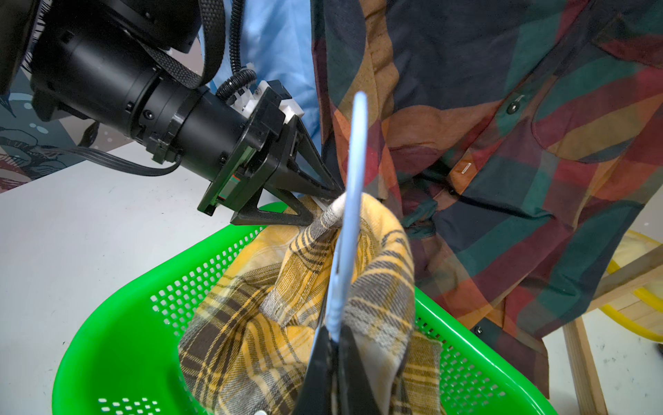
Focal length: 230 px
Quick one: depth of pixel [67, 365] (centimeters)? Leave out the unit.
17.4

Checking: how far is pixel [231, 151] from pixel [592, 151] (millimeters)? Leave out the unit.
399

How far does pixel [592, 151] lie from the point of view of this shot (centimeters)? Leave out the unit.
27.7

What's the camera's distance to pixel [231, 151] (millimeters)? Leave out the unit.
163

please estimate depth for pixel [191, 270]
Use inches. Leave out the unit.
9.7

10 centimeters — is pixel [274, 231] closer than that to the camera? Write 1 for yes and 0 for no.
0

